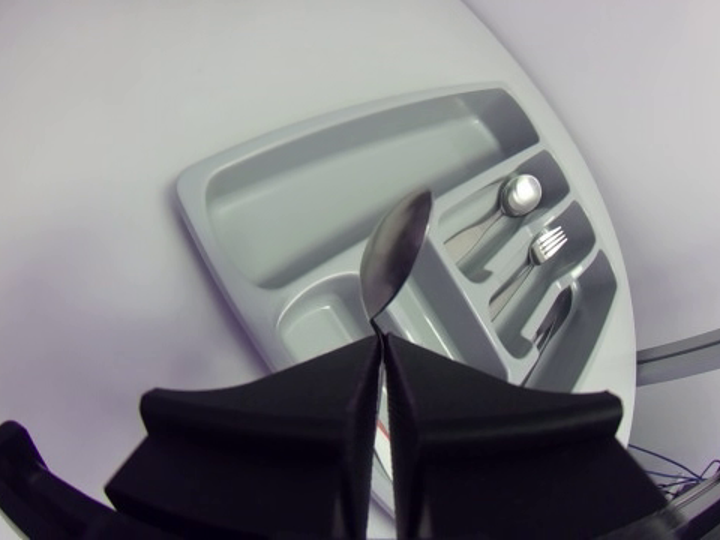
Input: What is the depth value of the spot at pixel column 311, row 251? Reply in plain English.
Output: About 218 mm from the camera.
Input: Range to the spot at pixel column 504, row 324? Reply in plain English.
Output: 272 mm or so.
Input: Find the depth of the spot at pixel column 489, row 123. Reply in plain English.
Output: Somewhere near 352 mm.
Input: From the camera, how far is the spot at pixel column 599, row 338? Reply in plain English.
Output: 268 mm or so.
